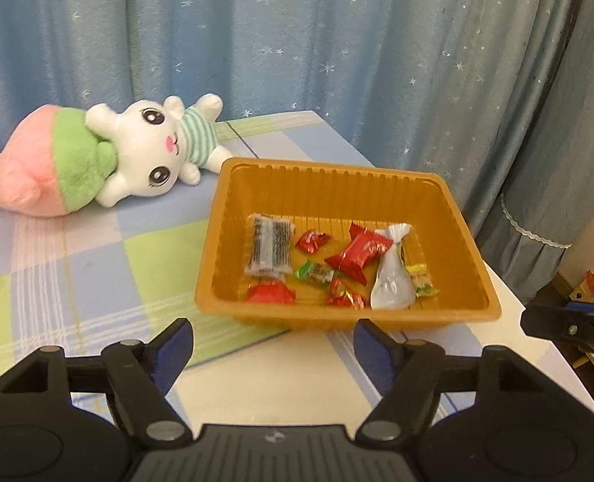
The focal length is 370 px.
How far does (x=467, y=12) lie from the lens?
796mm

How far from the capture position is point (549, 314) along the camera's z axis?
175 mm

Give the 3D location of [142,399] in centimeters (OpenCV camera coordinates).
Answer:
(-3.2, 3.4, 6.8)

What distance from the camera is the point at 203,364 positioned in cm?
30.8

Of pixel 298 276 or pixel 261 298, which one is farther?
pixel 298 276

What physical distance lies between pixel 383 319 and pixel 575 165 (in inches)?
43.11

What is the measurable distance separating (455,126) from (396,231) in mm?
917

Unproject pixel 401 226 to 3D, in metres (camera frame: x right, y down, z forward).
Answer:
(0.123, -0.017, 0.422)

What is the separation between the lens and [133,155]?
39.8 centimetres

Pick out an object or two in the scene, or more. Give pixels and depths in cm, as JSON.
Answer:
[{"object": "small yellow packet", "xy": [422, 284], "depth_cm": 38.6}, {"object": "plush rabbit", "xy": [155, 148], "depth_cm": 40.8}, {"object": "large red wrapper", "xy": [358, 254], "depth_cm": 37.9}, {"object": "dark biscuit pack", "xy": [269, 247], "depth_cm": 38.3}, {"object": "white pouch", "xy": [392, 277], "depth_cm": 37.4}, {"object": "orange tray", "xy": [345, 183], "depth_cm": 43.4}]

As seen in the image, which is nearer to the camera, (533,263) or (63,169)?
(63,169)

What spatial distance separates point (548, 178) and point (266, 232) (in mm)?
1086

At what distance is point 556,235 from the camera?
1122 millimetres

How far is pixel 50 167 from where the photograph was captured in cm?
33.4

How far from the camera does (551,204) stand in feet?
3.444

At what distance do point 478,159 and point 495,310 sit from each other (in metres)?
1.045

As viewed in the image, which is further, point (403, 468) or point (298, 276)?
point (298, 276)

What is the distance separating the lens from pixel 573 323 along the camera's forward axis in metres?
0.159
